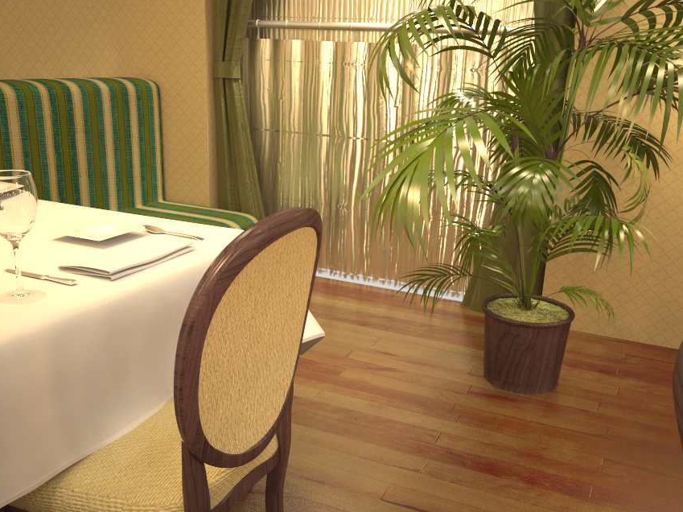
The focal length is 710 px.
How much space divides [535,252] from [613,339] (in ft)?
3.25

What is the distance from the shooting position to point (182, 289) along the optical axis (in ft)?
5.00

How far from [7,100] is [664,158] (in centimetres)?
280

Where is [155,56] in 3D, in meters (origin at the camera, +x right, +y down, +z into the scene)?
(-1.02, -1.09, 3.95)

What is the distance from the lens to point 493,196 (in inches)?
95.1

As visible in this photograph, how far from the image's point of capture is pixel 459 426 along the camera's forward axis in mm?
2419

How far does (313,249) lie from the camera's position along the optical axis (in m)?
1.36

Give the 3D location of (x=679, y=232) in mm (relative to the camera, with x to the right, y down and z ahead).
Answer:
(1446, -102, 3026)

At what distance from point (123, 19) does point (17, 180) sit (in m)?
2.95

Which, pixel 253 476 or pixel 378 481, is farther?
pixel 378 481

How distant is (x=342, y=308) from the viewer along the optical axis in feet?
11.5

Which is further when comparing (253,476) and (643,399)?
(643,399)

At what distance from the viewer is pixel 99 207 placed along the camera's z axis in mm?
3662

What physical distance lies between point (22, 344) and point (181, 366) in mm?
300

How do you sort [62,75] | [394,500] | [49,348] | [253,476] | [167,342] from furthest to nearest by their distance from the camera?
[62,75] → [394,500] → [167,342] → [253,476] → [49,348]

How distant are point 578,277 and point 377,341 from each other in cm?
98

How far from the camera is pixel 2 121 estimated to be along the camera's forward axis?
10.1 feet

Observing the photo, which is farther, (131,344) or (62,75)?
(62,75)

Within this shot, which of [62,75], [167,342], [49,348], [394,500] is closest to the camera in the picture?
[49,348]

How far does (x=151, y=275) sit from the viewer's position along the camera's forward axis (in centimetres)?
148

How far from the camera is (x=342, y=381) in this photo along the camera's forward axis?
2722mm

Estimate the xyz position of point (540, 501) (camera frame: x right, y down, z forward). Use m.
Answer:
(0.57, 0.70, 2.01)

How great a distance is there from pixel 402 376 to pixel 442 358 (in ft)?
0.84
